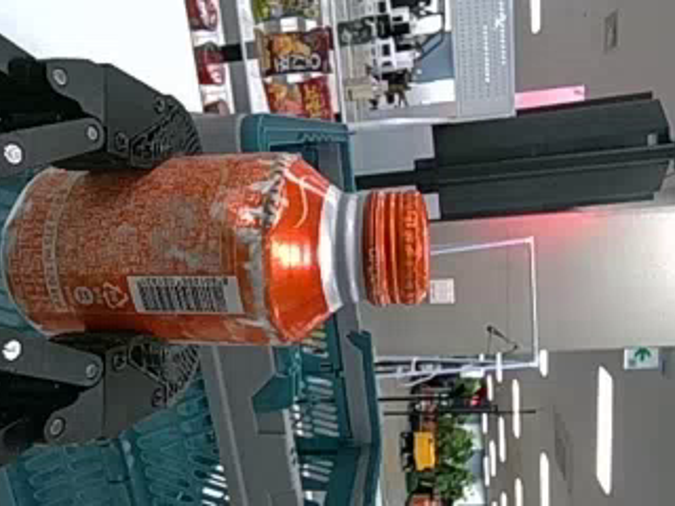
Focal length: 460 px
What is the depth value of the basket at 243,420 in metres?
0.29m
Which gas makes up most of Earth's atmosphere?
Nitrogen
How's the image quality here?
It's low resolution and a bit soft, with bright, washed-out patches around the lights.
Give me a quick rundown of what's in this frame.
A black gripper is holding an orange metallic bottle with a screw cap, and the view is rotated sideways. Teal baskets sit behind and below it, with packaged snacks on a rack nearby. The background is an indoor space with ceiling lights, a green exit-style sign and some greenery.
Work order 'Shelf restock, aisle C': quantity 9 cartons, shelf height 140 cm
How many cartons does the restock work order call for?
It calls for 9 cartons.
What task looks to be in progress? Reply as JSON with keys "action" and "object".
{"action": "grasping and holding", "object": "orange metallic bottle"}
